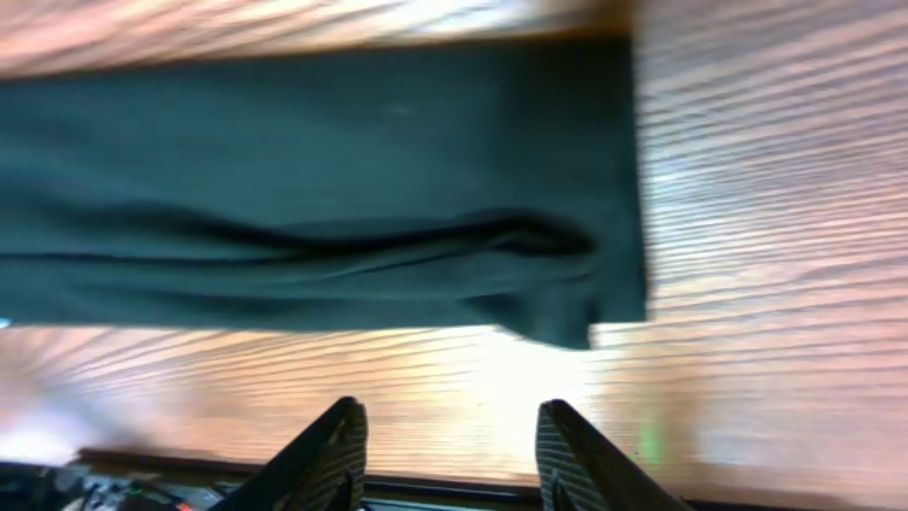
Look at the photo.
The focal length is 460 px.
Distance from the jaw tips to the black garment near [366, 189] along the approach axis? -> About 0.103 m along the axis.
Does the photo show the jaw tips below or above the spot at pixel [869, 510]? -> The jaw tips appear above the spot at pixel [869, 510] in the photo.
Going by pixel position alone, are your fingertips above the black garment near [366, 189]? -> No.
